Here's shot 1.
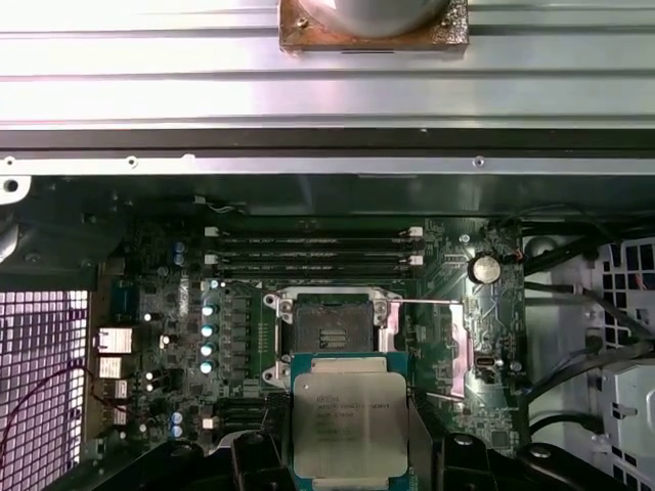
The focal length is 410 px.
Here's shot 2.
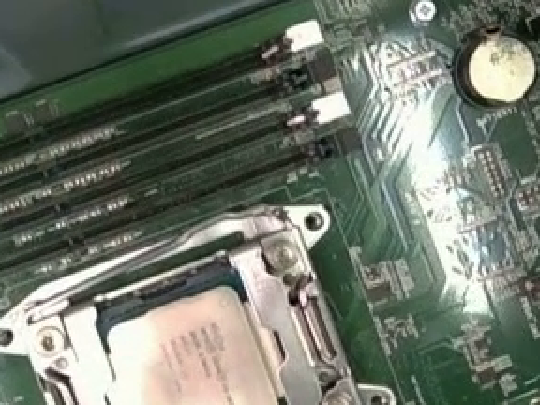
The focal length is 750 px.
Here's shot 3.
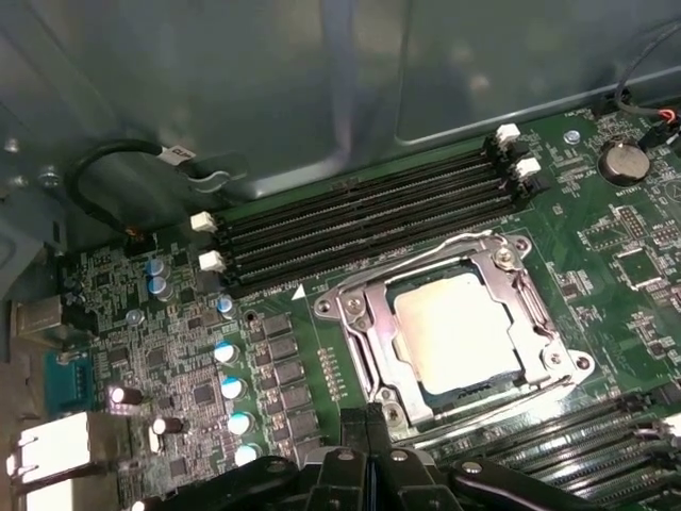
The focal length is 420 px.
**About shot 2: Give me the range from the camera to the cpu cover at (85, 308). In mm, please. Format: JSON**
{"value_mm": 205}

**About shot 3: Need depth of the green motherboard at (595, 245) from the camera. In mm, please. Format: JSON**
{"value_mm": 192}

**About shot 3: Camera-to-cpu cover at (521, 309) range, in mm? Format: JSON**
{"value_mm": 175}

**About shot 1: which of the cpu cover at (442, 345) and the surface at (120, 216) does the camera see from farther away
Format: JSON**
{"value": "cpu cover at (442, 345)"}

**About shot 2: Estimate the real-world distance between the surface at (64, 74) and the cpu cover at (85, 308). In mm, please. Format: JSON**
{"value_mm": 66}

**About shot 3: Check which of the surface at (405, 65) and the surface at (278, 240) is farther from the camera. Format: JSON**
{"value": "surface at (278, 240)"}

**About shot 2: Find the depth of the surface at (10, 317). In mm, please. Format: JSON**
{"value_mm": 205}

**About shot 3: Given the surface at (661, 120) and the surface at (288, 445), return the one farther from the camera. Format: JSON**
{"value": "surface at (661, 120)"}

